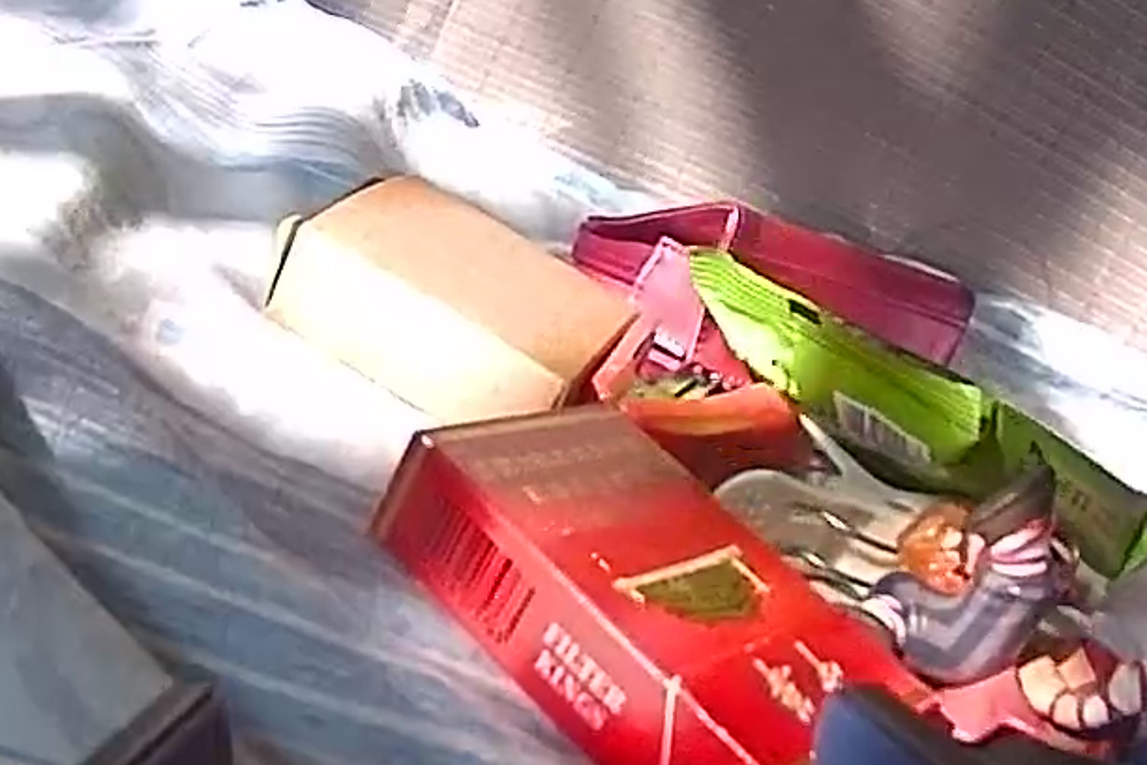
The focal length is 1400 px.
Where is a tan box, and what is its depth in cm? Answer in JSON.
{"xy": [435, 291], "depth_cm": 28.6}
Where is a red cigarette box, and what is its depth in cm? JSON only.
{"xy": [604, 600], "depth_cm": 21.8}
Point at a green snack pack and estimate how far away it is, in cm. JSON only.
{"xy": [904, 413], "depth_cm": 29.1}
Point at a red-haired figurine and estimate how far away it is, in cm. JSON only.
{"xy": [979, 582], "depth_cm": 25.8}
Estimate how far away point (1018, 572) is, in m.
0.26
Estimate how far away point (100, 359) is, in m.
0.24
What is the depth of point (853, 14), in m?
0.46
